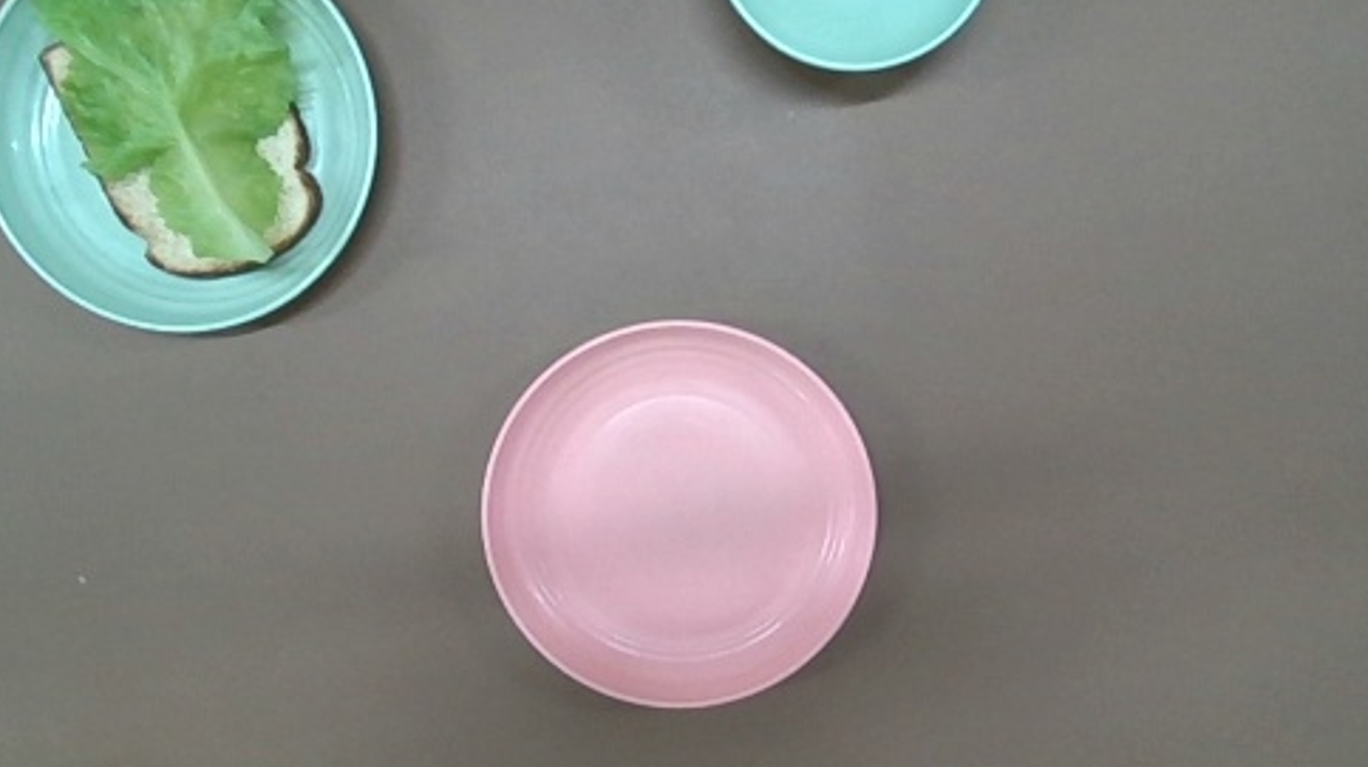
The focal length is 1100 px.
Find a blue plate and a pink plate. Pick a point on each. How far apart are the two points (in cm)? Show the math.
Blue plate: at (52, 210), depth ~ 54.5 cm
Pink plate: at (681, 479), depth ~ 57.2 cm
Offset across the image ~ 34.2 cm
Depth offset = 57.2 - 54.5 = 2.7 cm
Total distance = sqrt(offset across the image**2 + depth offset**2) = sqrt(34.2**2 + 2.7**2) = 34.3 cm
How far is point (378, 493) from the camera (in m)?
0.576
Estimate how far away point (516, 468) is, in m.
0.560
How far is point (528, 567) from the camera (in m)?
0.565
